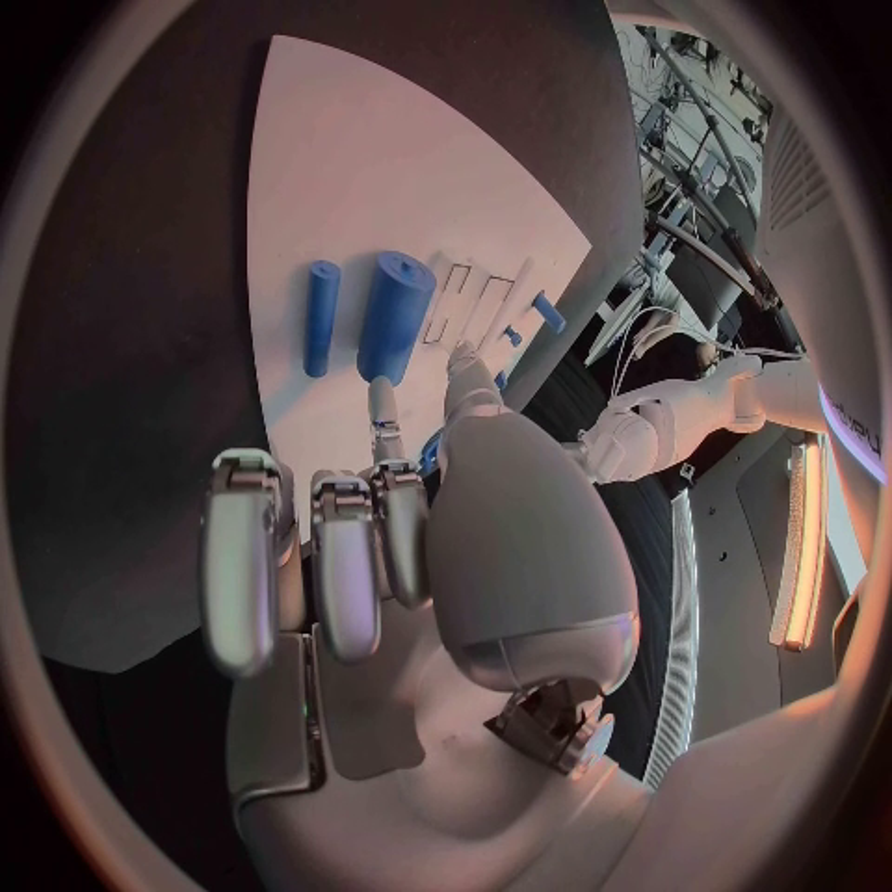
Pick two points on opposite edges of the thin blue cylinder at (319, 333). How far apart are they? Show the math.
Physical span: about 5.1 cm
Endpoints: (316, 378), (325, 261)
Apparent span = sqrt((325 - 316)^2 + (378 - 261)^2) = 117 px
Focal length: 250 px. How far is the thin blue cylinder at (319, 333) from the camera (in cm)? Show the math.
Depth = focal length * physical span / apparent span = 250 * 5.1 / 117 = 10.9 cm
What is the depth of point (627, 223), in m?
0.296
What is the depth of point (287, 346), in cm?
11.7
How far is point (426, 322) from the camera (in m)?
0.168
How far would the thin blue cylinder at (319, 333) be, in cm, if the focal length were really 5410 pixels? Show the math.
Depth = focal length * physical span / apparent span = 5410 * 5.1 / 117 = 235.8 cm
